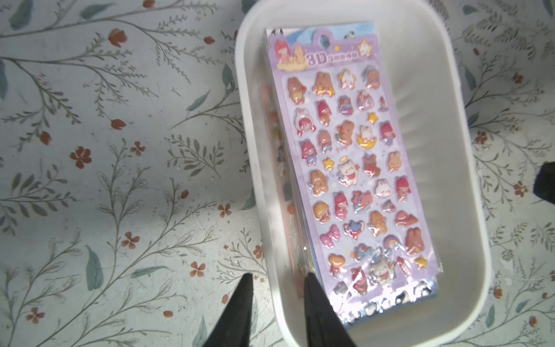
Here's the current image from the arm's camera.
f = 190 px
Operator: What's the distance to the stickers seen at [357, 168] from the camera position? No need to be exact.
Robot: 0.15 meters
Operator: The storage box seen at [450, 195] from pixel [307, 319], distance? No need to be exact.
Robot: 0.15 meters
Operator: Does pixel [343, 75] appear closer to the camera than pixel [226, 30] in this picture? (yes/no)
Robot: Yes
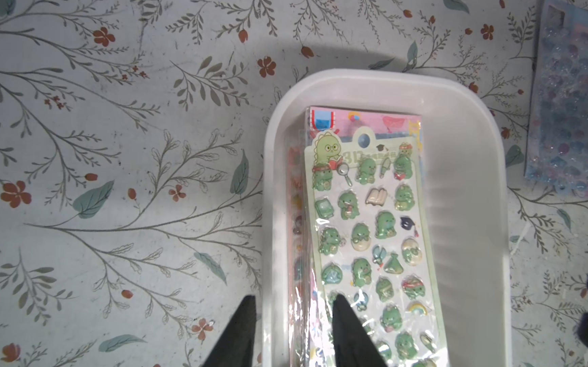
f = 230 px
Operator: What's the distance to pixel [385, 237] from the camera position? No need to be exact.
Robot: 0.17 meters
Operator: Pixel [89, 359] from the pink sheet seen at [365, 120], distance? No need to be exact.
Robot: 0.26 meters
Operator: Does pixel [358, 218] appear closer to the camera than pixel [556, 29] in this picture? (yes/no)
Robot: Yes
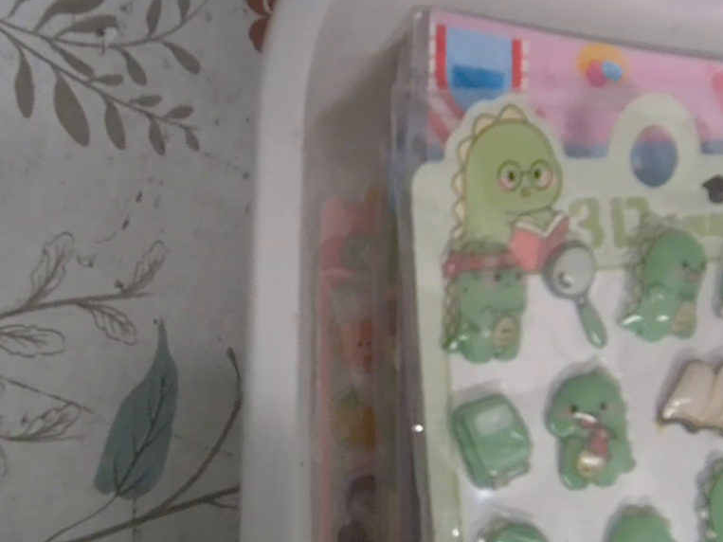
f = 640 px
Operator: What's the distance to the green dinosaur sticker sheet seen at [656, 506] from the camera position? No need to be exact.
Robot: 0.12 meters
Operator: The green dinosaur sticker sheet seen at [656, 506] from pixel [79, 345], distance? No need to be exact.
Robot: 0.11 meters
